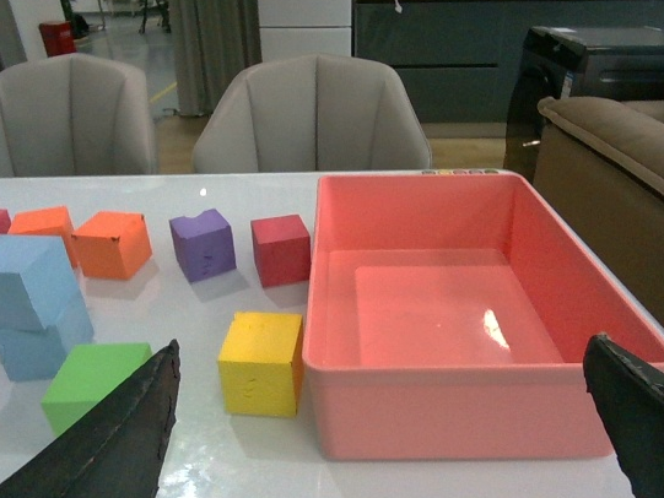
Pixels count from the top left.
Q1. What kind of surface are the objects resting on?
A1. They are resting on a shiny white tabletop.

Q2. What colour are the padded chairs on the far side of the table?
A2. Light grey or beige

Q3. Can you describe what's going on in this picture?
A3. A robot's dark gripper fingers reach in from the lower corners over a table holding an empty plastic bin and a number of colourful blocks. Two padded chairs stand behind the table, with a brown sofa or armchair to the right. Further back are a curtain, cabinets and a dark appliance.

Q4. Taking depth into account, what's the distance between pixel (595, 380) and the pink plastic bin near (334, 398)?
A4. 25.2 cm

